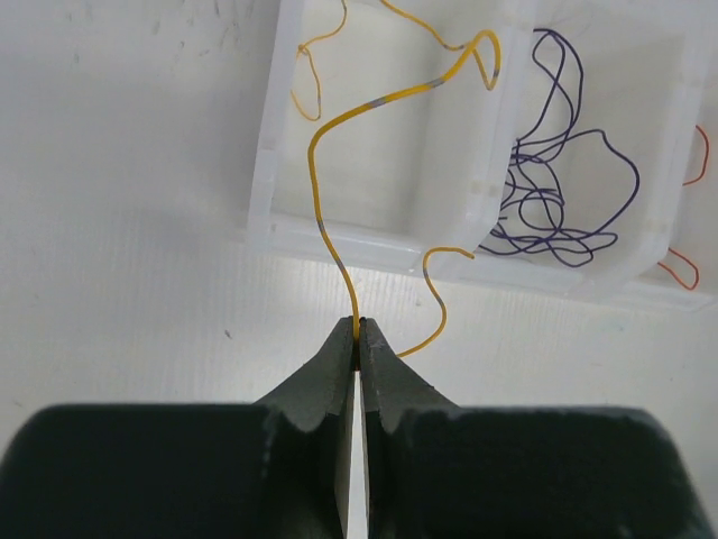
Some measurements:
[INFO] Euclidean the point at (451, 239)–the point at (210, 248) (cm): 15.1
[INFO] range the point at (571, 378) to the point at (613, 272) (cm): 11.6
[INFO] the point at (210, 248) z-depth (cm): 28.0
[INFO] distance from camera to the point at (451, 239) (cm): 25.1
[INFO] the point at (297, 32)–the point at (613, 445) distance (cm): 22.0
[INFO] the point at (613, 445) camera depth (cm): 3.1
